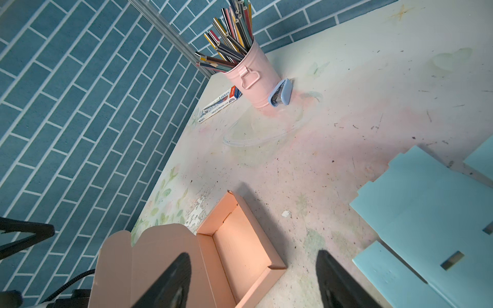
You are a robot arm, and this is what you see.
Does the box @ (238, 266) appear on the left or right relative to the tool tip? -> left
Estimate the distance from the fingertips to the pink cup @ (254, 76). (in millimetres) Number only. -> 351
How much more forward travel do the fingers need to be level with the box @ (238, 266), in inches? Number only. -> 4.9
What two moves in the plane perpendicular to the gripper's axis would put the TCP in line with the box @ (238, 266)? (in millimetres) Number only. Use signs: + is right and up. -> [-18, -194]
